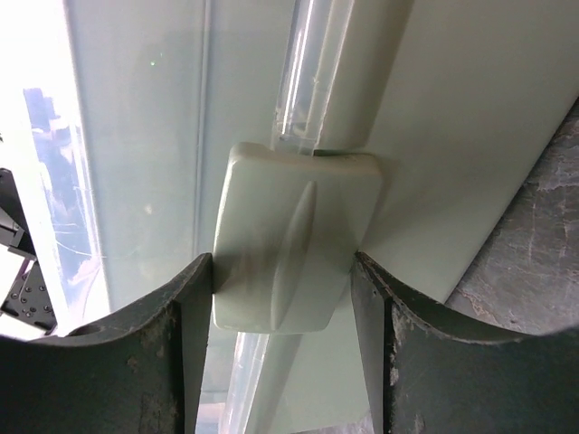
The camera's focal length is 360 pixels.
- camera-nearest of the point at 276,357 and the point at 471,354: the point at 471,354
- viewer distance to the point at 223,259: 6 in
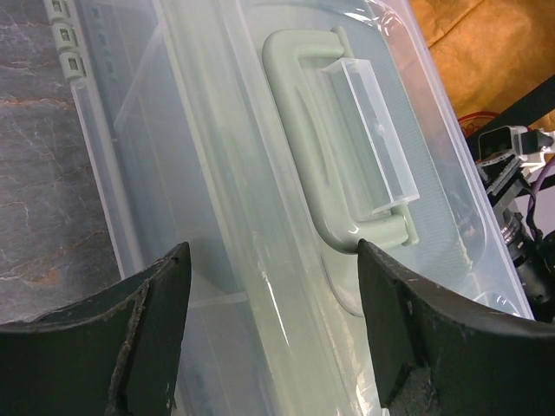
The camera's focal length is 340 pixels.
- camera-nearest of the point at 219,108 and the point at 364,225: the point at 219,108
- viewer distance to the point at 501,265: 9 in
